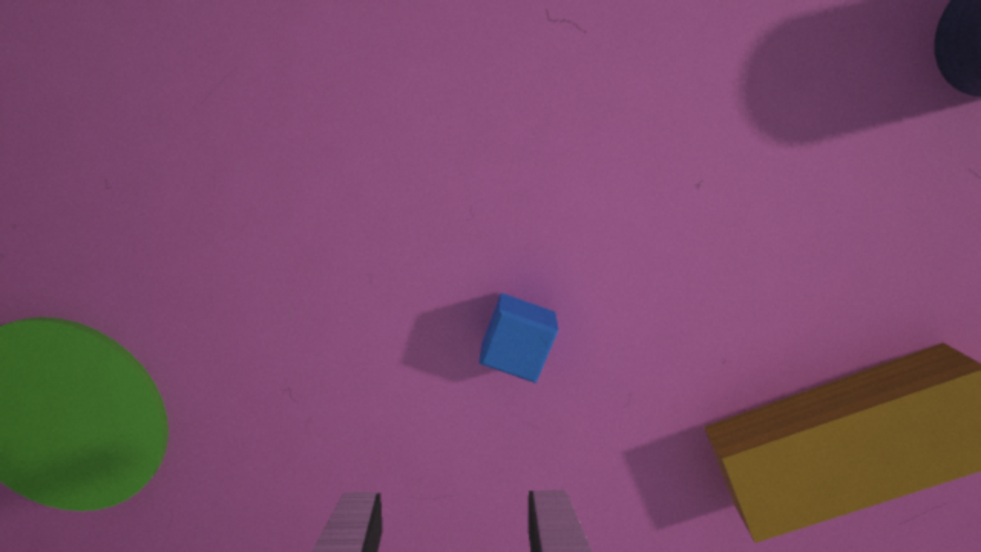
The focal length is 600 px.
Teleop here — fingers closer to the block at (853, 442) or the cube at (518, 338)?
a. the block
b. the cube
b. the cube
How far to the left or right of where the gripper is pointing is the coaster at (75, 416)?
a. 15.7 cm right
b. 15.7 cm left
b. 15.7 cm left
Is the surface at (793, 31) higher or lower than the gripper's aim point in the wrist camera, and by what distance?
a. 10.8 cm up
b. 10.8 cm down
a. 10.8 cm up
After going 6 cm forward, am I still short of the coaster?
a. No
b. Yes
b. Yes
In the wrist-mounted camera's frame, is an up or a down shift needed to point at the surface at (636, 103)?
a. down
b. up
b. up
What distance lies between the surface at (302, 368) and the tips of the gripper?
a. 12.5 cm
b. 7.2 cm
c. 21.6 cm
a. 12.5 cm
